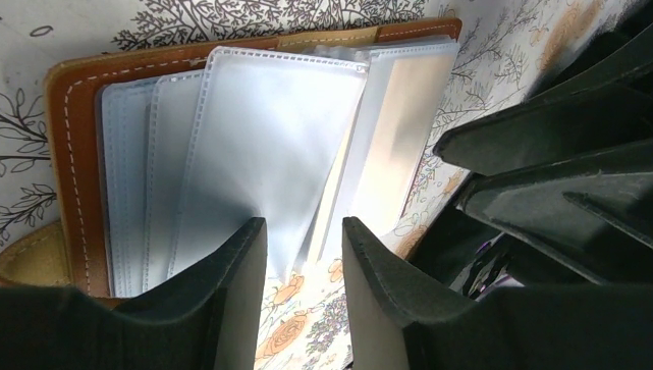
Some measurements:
Operator: How far is the spot at (494, 142) from where the picture was taken?
(1) 18.8 centimetres (2) 32.2 centimetres (3) 54.9 centimetres
Robot: 1
Operator: I need to know which is nearer the camera, the spot at (410, 279) or the spot at (202, 314).
(1) the spot at (410, 279) (2) the spot at (202, 314)
Robot: 2
Operator: What's the distance from my viewpoint to the spot at (434, 138)?
(1) 23.0 centimetres (2) 5.7 centimetres (3) 14.5 centimetres (4) 9.1 centimetres
Robot: 1
Operator: Range to the spot at (360, 334)?
(1) 2.3 centimetres (2) 10.6 centimetres (3) 4.9 centimetres
Robot: 2
Operator: What distance separates the spot at (230, 118) from the camera?
(1) 5.2 centimetres (2) 11.1 centimetres
Robot: 2
Operator: What's the depth to the spot at (150, 234)?
(1) 11.5 centimetres (2) 20.8 centimetres
Robot: 1
Operator: Say how far the spot at (410, 279) is from the spot at (150, 234).
(1) 2.9 centimetres (2) 6.9 centimetres (3) 1.9 centimetres (4) 4.4 centimetres
Robot: 2
